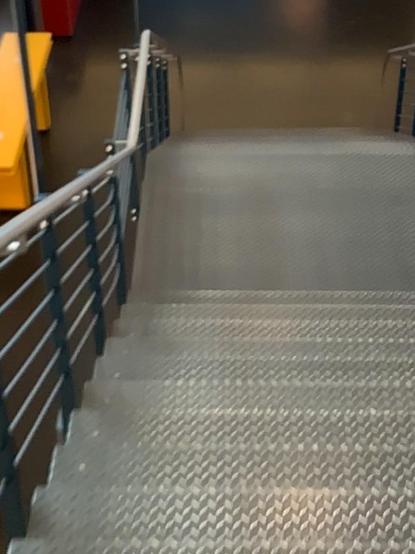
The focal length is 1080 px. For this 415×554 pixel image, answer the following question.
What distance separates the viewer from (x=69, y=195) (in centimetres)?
402

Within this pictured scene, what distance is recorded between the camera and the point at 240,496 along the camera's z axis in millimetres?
3017

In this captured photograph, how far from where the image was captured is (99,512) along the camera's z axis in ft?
9.60

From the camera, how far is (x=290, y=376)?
416 centimetres

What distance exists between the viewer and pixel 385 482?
3.12m

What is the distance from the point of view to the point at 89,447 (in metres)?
3.43

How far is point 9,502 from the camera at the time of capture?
9.15ft

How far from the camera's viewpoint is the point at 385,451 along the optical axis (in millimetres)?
3347

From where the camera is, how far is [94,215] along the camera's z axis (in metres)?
4.59
